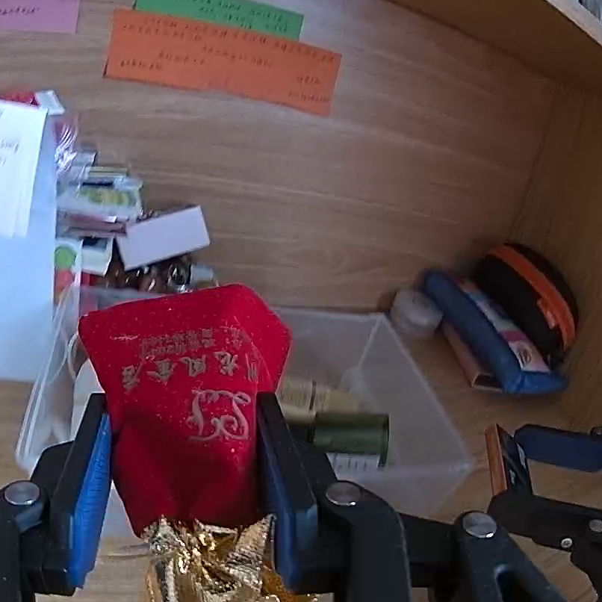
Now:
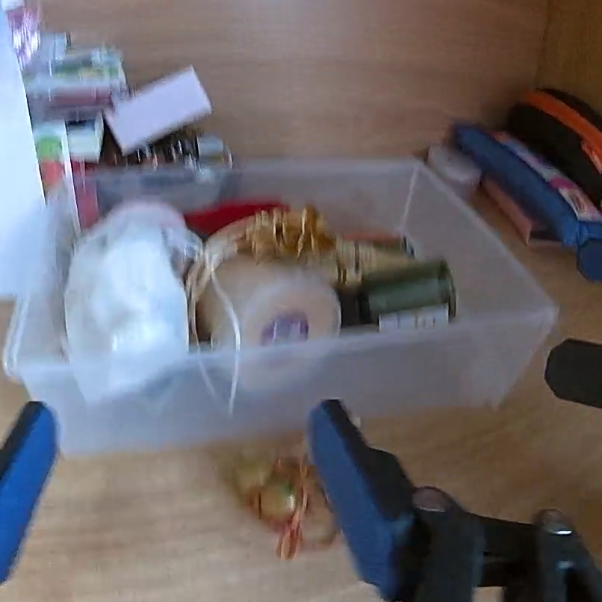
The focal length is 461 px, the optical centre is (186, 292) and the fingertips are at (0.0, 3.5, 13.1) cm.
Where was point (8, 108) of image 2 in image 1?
[39, 223]
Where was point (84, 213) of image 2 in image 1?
[83, 318]
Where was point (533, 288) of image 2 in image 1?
[457, 444]
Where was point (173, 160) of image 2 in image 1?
[167, 283]
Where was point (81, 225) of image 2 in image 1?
[80, 326]
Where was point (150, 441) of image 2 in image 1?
[123, 528]
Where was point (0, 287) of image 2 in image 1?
[0, 371]
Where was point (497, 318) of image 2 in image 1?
[420, 468]
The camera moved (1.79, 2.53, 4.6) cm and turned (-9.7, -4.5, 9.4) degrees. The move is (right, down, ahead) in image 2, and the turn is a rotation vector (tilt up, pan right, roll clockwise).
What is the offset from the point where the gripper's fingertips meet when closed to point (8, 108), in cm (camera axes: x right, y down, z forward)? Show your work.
In image 1: (39, 223)
Lens distortion: too large to triangulate
Estimated depth ≈ 22.8 cm
Right of the camera ≈ -9.9 cm
Down from the camera ≈ -10.2 cm
Offset = (right, down, depth) - fingertips = (-9.9, -10.2, 22.8) - (0.0, 3.5, 13.1) = (-9.9, -13.7, 9.7) cm
Would closing now pinch that exact spot? no
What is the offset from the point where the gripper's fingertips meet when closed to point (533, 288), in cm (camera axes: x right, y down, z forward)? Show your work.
In image 1: (457, 444)
Lens distortion: too large to triangulate
Estimated depth ≈ 18.7 cm
Right of the camera ≈ 17.9 cm
Down from the camera ≈ -0.2 cm
Offset = (right, down, depth) - fingertips = (17.9, -0.2, 18.7) - (0.0, 3.5, 13.1) = (17.9, -3.7, 5.6) cm
Would closing now pinch that exact spot? no
